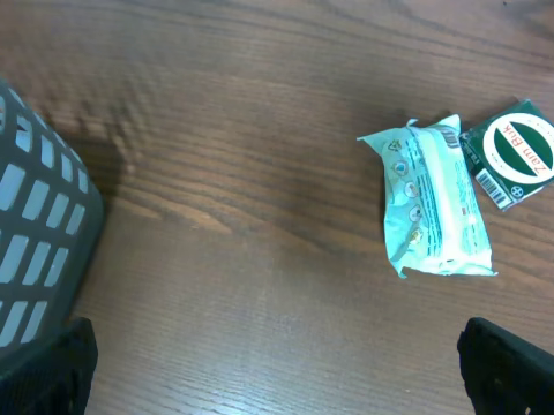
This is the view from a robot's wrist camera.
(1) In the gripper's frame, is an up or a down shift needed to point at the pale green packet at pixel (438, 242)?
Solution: down
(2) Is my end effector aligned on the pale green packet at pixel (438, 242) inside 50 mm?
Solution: no
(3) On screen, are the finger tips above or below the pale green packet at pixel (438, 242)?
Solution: below
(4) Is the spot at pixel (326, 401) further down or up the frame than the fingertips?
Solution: down
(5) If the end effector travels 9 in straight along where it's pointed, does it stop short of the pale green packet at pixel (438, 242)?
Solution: no
